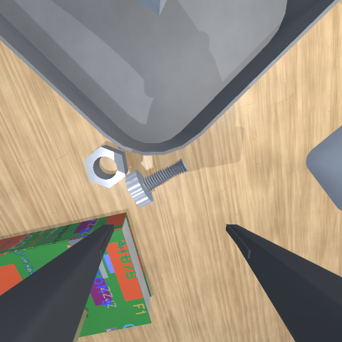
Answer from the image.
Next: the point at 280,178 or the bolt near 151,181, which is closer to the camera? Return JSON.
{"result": "bolt near 151,181"}

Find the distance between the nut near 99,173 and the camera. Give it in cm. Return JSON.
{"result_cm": 16.9}

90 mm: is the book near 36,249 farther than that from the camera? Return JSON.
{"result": true}

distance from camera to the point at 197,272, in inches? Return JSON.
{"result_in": 9.1}

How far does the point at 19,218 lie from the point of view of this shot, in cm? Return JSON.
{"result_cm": 18.1}

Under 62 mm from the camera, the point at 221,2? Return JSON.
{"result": false}

